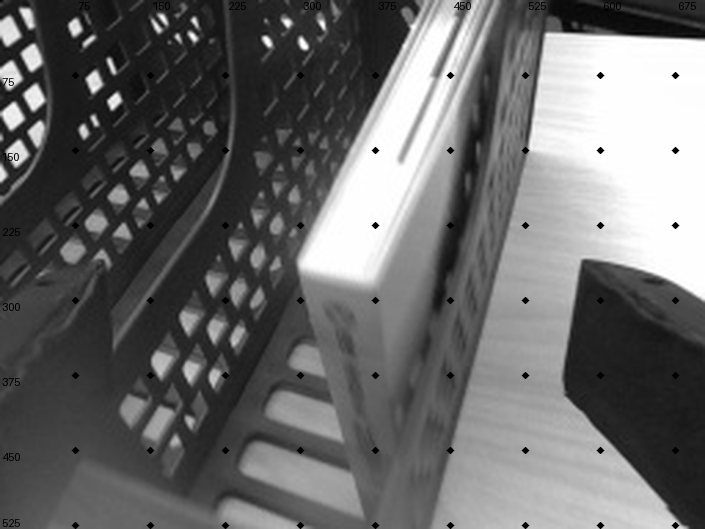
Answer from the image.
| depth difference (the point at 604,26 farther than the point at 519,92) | 695 millimetres |
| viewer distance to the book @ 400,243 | 121 millimetres |
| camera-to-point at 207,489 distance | 220 millimetres |
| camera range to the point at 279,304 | 263 millimetres |
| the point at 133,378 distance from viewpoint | 171 millimetres |
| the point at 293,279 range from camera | 273 millimetres |
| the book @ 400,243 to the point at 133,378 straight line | 97 millimetres |
